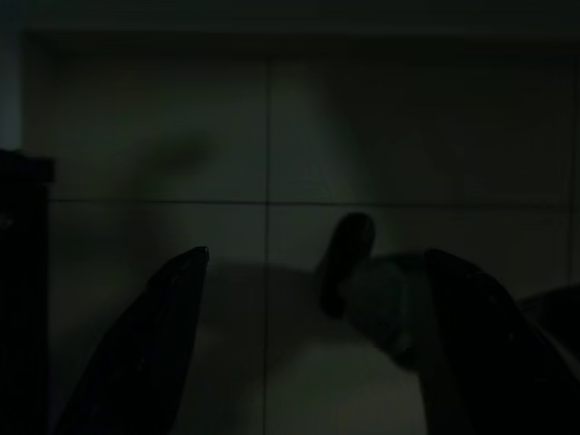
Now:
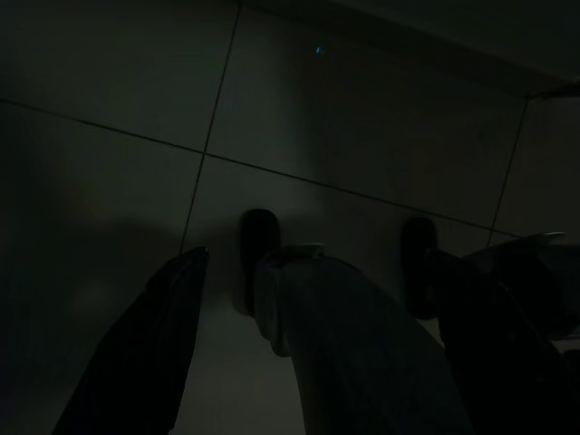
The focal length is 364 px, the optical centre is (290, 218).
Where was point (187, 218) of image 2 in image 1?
[266, 266]
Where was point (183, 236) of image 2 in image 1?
[267, 282]
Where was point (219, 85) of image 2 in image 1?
[267, 137]
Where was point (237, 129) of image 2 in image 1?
[293, 172]
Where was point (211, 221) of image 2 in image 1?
[289, 263]
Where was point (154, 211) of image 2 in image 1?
[236, 266]
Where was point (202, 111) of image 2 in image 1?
[257, 165]
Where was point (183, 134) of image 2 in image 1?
[245, 190]
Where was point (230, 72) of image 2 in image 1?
[274, 122]
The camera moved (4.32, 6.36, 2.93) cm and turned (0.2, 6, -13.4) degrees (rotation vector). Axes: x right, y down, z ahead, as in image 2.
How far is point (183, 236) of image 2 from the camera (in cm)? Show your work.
Same point in image 1: (267, 282)
Lens distortion: small
With the camera's turn undone = (267, 282) rotated by (-0.2, -6, 13.4) degrees = (214, 273)
Disparity in y = 273 - 236 = 37 px
Pixels from centre = 273 - 218 = 55 px
Depth = (focal length × move down - pixels from centre × move ahead) / disparity = (364 × 6.36 - 55 × 2.93) / 37 = (2315.04 - 161.15) / 37 = 2153.89 / 37 = 58.2 cm
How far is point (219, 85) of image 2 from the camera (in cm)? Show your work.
Same point in image 1: (267, 137)
Lens distortion: small
With the camera's turn undone = (267, 137) rotated by (-0.2, -6, 13.4) degrees = (248, 130)
Disparity in y = 130 - 85 = 45 px
Pixels from centre = 130 - 218 = -88 px
Depth = (focal length × move down - pixels from centre × move ahead) / disparity = (364 × 6.36 - (-88) × 2.93) / 45 = (2315.04 - (-257.84)) / 45 = 2572.88 / 45 = 57.2 cm
